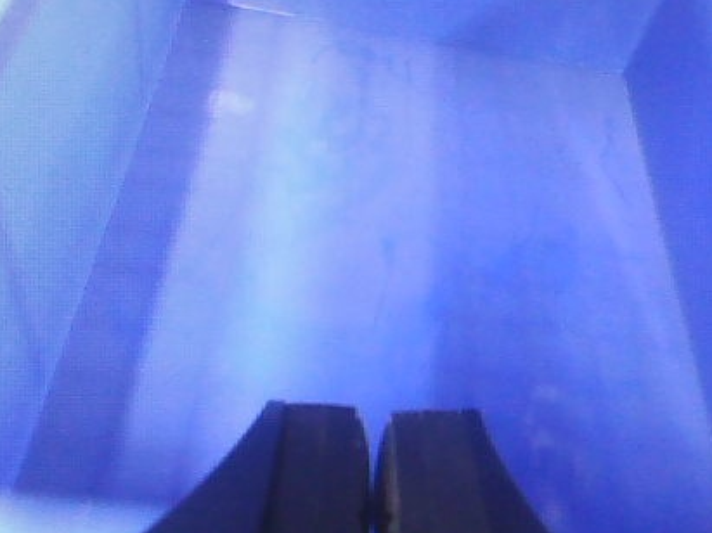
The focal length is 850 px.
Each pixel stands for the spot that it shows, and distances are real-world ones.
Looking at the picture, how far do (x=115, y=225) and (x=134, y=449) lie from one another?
0.422ft

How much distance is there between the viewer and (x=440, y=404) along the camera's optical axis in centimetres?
40.5

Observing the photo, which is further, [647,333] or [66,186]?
[647,333]

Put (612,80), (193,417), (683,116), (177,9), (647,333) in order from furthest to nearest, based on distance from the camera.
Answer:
(612,80)
(177,9)
(683,116)
(647,333)
(193,417)

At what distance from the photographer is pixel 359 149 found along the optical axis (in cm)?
51.1

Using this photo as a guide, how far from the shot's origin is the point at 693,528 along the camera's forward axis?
38.6 cm

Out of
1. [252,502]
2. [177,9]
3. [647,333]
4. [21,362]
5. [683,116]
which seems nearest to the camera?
[252,502]

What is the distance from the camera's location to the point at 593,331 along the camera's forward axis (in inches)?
17.75

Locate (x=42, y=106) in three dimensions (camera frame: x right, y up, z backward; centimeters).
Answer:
(-11.8, 6.0, -32.3)

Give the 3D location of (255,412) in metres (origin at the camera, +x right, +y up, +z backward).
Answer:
(-0.045, -0.066, -0.384)

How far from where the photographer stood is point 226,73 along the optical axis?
0.536 meters

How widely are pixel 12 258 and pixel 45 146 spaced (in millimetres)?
48

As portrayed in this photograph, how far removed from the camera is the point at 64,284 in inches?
14.98

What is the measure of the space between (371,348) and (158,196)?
14.3 centimetres

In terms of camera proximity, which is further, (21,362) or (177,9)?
(177,9)

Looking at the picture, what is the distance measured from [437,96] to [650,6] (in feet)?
0.502

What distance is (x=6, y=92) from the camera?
28.5 cm

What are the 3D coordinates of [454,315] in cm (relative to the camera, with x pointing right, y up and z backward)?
(5.1, -2.5, -44.2)

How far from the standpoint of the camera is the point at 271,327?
0.417m

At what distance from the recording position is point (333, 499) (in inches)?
3.85

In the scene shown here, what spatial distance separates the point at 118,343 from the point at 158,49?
0.200m

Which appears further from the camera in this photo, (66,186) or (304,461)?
(66,186)

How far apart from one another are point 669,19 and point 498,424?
0.988 ft
